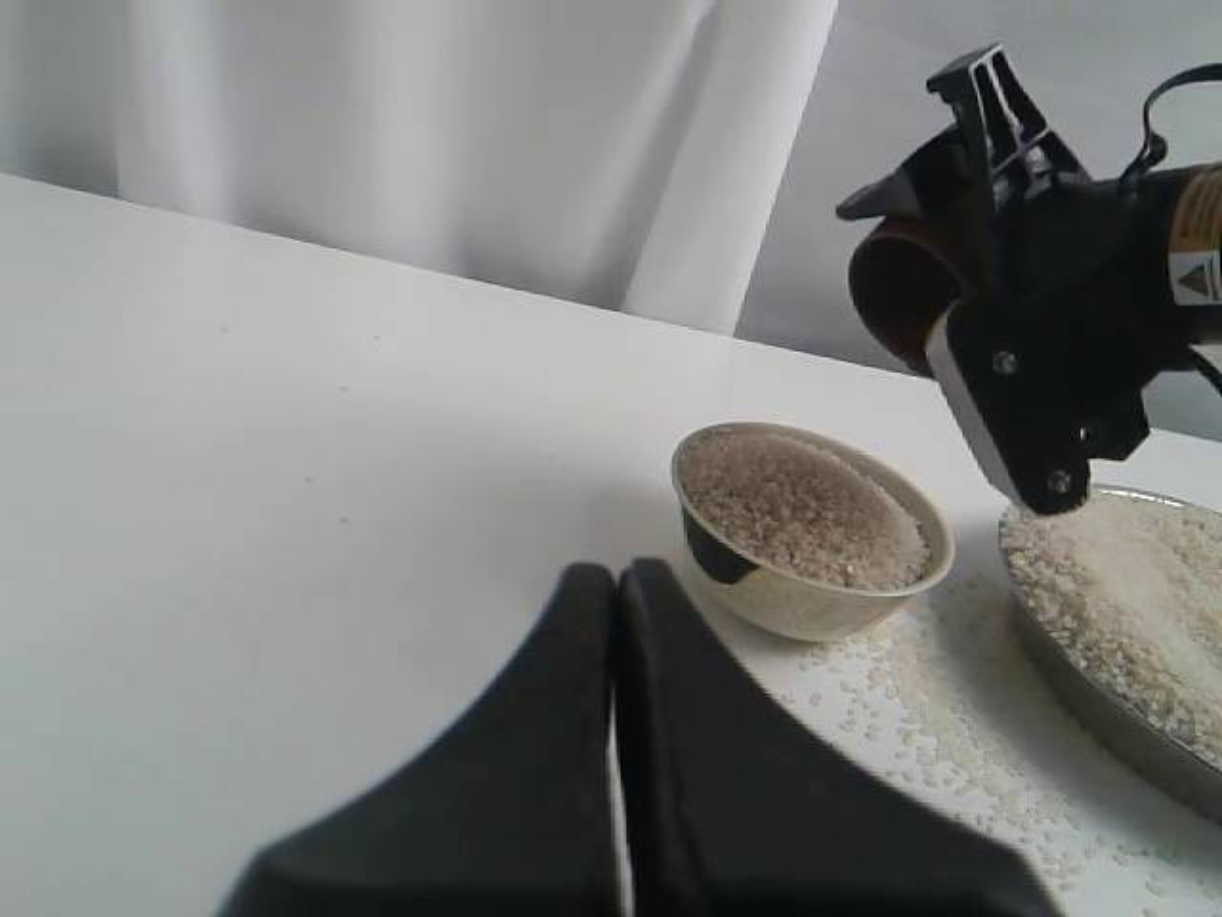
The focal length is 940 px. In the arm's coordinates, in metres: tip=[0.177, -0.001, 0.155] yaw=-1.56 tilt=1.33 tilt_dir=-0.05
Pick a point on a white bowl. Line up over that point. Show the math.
White bowl: at (783, 602)
Spot straight below the gripper: below the image
Gap right in the image ~ 0.108 m
Gap up in the image ~ 0.185 m
Image right, in the arm's axes = (cos(yaw), sin(yaw)) = (cos(-1.56), sin(-1.56)) = (0.011, -1.000)
Image up, in the arm's axes = (-sin(yaw), cos(yaw)) = (1.000, 0.011)
Move = gap right * image right + gap up * image up = 0.108 * (0.011, -1.000) + 0.185 * (1.000, 0.011) = (0.186, -0.106) m
New position = tip + move = (0.177, -0.001) + (0.186, -0.106) = (0.363, -0.107) m
Distance to move = sqrt(0.186**2 + (-0.106)**2) = 0.214 m
Lined up already (within 0.02 m)? 0.214 >= 0.02, so no
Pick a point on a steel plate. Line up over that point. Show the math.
Steel plate: at (1074, 673)
Spot straight below the gripper: below the image
Gap right in the image ~ 0.231 m
Gap up in the image ~ 0.177 m
Image right, in the arm's axes = (cos(yaw), sin(yaw)) = (cos(-1.56), sin(-1.56)) = (0.011, -1.000)
Image up, in the arm's axes = (-sin(yaw), cos(yaw)) = (1.000, 0.011)
Move = gap right * image right + gap up * image up = 0.231 * (0.011, -1.000) + 0.177 * (1.000, 0.011) = (0.180, -0.229) m
New position = tip + move = (0.177, -0.001) + (0.180, -0.229) = (0.357, -0.230) m
Distance to move = sqrt(0.180**2 + (-0.229)**2) = 0.291 m
Lined up already (within 0.02 m)? 0.291 >= 0.02, so no
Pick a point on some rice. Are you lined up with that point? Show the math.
Rice: at (802, 512)
Spot straight below the gripper: below the image
Gap right in the image ~ 0.130 m
Gap up in the image ~ 0.250 m
Image right, in the arm's axes = (cos(yaw), sin(yaw)) = (cos(-1.56), sin(-1.56)) = (0.011, -1.000)
Image up, in the arm's axes = (-sin(yaw), cos(yaw)) = (1.000, 0.011)
Move = gap right * image right + gap up * image up = 0.130 * (0.011, -1.000) + 0.250 * (1.000, 0.011) = (0.251, -0.127) m
New position = tip + move = (0.177, -0.001) + (0.251, -0.127) = (0.428, -0.128) m
Distance to move = sqrt(0.251**2 + (-0.127)**2) = 0.281 m
Lined up (within 0.02 m)? 0.281 >= 0.02, so no
